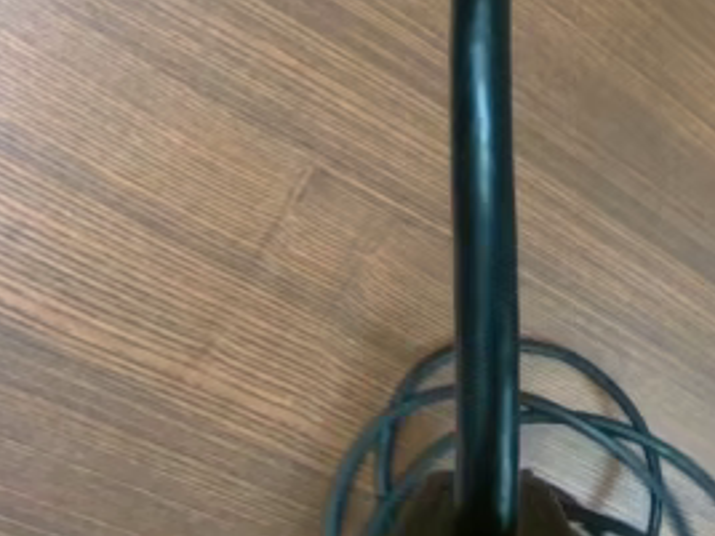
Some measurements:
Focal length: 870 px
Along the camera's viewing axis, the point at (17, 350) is 316 millimeters out.
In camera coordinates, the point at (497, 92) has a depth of 86 millimeters.
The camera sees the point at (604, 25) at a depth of 376 millimeters.
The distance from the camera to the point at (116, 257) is 323 millimeters.
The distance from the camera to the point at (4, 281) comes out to 314 millimeters.
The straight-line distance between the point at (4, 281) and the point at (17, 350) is 24 millimeters.
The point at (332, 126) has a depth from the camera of 343 millimeters.
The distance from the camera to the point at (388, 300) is 354 millimeters.
